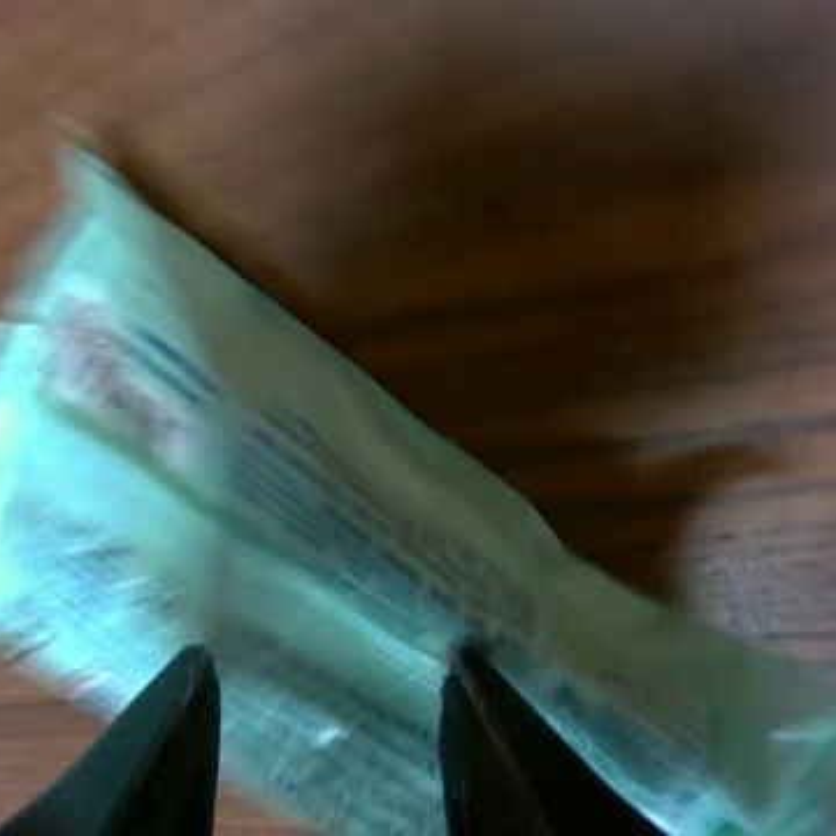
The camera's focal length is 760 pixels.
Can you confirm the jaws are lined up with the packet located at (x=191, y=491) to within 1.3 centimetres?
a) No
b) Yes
a) No
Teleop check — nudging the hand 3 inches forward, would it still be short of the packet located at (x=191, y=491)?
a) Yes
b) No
b) No
